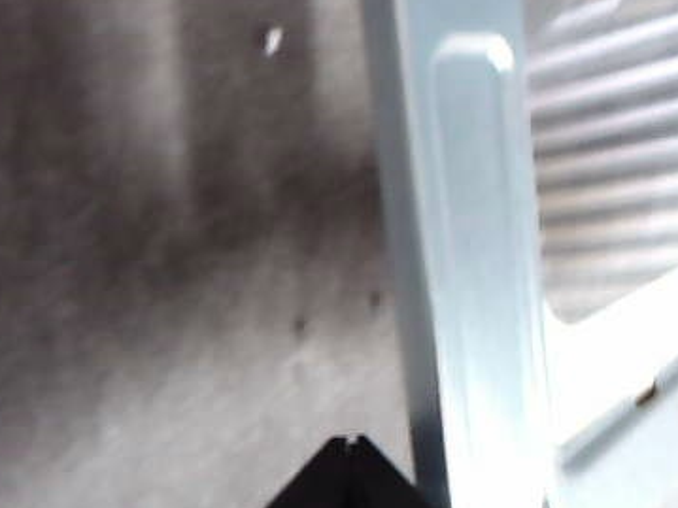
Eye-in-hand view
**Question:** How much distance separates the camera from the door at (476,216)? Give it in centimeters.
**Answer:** 16.1

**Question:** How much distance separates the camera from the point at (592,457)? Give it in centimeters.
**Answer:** 19.3

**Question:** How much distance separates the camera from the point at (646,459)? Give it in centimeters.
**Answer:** 21.3

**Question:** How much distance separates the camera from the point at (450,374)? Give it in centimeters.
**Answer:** 15.3

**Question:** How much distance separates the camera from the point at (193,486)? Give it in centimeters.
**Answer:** 15.9

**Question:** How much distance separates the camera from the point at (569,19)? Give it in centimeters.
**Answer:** 21.2

